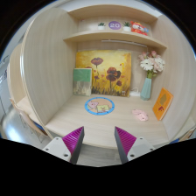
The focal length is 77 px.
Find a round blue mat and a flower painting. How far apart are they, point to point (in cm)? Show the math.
Round blue mat: pixel (90, 101), depth ≈ 60.5 cm
Flower painting: pixel (105, 72), depth ≈ 61.8 cm
Gap across the image ≈ 27.0 cm
Depth gap = 61.8 - 60.5 = 1.3 cm
Straight-line distance = √(gap across the image² + depth gap²) = √(27.0² + 1.3²) = 27.0 cm
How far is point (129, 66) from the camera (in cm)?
55.2
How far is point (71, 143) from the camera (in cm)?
8.7
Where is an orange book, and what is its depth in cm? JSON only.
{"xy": [163, 103], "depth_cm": 34.9}
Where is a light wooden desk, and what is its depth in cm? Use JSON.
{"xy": [70, 118], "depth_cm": 43.7}
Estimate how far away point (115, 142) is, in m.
0.298
